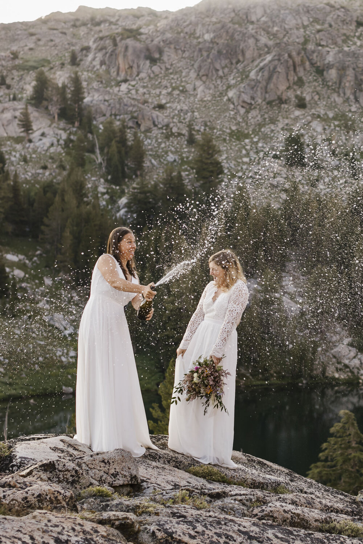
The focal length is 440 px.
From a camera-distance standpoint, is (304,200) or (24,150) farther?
(24,150)

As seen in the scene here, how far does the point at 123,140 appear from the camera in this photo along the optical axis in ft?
259

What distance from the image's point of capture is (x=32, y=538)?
3.01m

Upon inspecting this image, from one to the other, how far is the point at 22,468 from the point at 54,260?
56.9 m

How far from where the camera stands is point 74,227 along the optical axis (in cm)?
6012

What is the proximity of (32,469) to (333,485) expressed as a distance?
2614 centimetres

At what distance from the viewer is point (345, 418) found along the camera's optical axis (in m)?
27.0

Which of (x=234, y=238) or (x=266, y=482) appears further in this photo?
(x=234, y=238)

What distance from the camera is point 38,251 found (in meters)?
61.2

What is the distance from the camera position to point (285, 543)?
3934 millimetres

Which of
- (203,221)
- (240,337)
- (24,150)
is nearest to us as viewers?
(240,337)

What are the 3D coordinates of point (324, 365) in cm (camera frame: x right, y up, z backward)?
(1633, -1064, -5066)

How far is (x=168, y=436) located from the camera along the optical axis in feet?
25.0

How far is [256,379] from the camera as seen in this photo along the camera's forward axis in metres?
46.6

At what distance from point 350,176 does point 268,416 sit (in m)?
46.0

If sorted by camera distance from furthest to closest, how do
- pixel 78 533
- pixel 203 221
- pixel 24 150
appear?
1. pixel 24 150
2. pixel 203 221
3. pixel 78 533

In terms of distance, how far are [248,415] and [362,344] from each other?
22.9 meters

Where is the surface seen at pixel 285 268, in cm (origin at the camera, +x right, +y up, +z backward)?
(1363, 41, -5828)

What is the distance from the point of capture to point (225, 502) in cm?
491

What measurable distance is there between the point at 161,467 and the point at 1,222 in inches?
2403

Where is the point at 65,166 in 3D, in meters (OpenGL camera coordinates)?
(-19.37, 17.73, -74.25)

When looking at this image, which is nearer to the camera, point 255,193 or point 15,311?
point 15,311

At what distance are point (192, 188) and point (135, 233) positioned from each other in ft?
54.8
